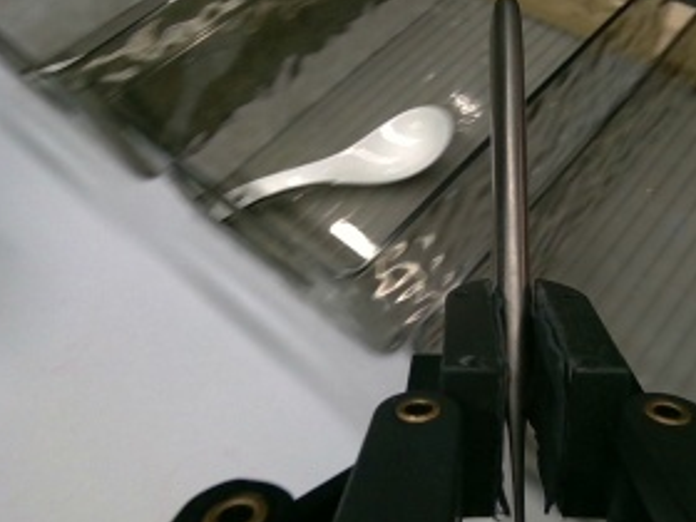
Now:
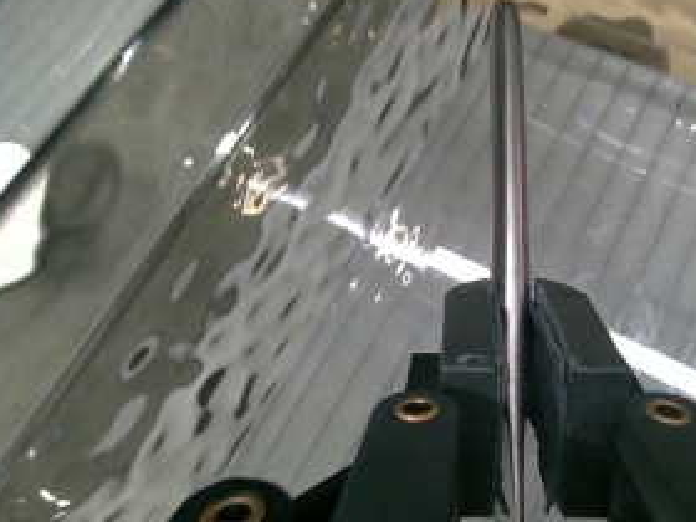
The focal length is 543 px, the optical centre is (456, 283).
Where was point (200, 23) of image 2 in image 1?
[591, 51]
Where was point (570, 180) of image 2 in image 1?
out of view
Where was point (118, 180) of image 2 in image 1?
[545, 112]
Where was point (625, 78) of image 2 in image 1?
out of view
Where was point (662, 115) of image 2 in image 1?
out of view
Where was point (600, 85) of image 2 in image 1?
out of view
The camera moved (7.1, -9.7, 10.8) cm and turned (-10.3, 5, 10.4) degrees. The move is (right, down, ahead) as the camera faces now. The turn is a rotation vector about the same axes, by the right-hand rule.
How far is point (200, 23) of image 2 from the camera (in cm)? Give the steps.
In image 1: (591, 51)
Lens distortion: small
Corrected for the turn = (591, 51) rotated by (10.3, -5, -10.4) degrees = (496, -89)
Disparity in x = 496 - 200 = 296 px
Pixels from centre = 496 - 456 = 40 px
Depth = (focal length * move right - pixels from centre * move ahead) / disparity = (543 * 7.1 - 40 * 10.8) / 296 = (3855.3 - 432) / 296 = 3423.3 / 296 = 11.6 cm
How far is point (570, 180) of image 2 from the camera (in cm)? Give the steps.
In image 1: out of view, so can't triangulate
Depth: about 17.2 cm
